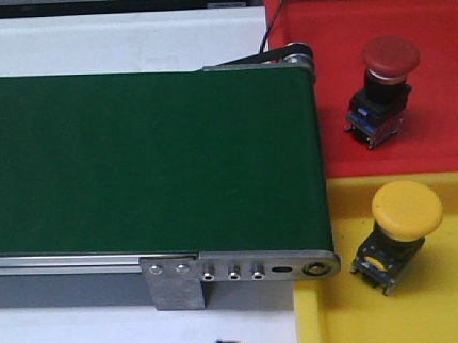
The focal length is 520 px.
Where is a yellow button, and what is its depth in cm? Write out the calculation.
Location: (407, 207)
Endpoints: (372, 211), (441, 211)
Span in pixels = 441 − 372 = 69 px
Physical span ≈ 3.7 cm
Depth = focal length × physical span ÷ span in pixels = 520 × 3.7 ÷ 69 = 27.9 cm
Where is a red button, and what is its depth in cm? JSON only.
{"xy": [390, 55], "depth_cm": 36.0}
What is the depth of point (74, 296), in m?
0.36
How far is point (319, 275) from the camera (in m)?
0.31
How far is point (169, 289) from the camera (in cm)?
32.7
